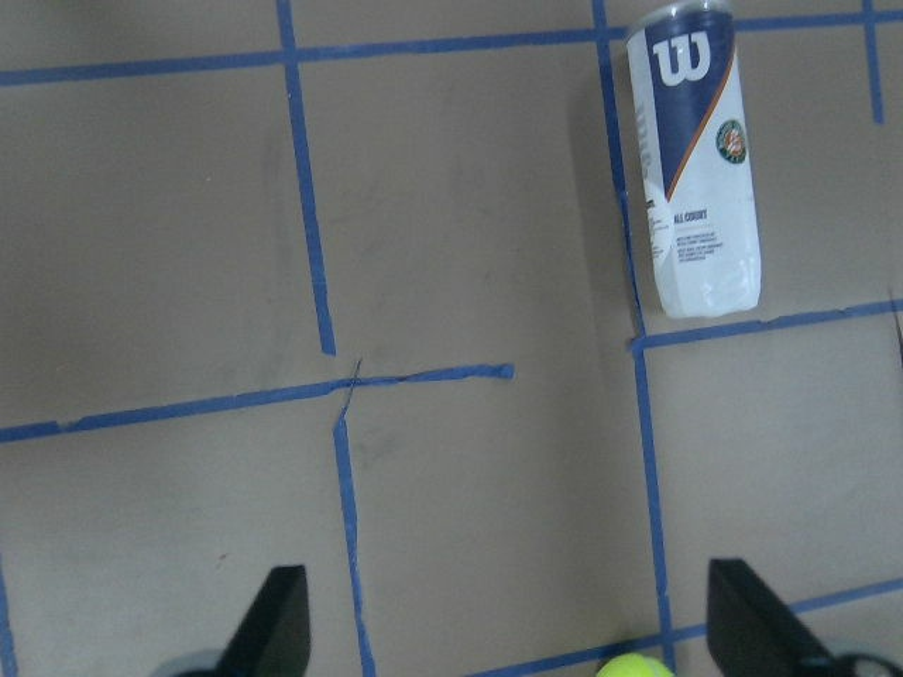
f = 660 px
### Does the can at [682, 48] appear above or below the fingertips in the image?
Above

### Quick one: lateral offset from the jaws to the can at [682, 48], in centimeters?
13.9 to the right

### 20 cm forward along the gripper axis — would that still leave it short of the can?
Yes

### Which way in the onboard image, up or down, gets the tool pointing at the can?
up

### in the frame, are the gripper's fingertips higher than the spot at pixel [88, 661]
Yes

